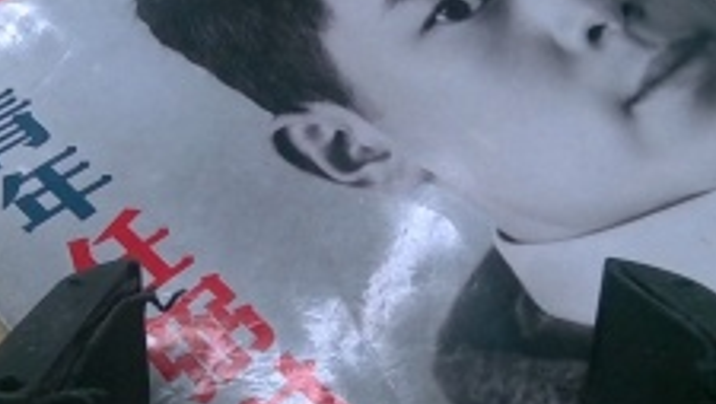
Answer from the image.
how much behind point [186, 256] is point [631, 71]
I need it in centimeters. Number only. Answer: 3.1
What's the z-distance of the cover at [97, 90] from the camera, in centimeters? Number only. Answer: 13.6
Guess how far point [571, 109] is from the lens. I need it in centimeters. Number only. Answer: 14.1
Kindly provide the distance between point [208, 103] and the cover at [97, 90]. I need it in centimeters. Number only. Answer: 2.3
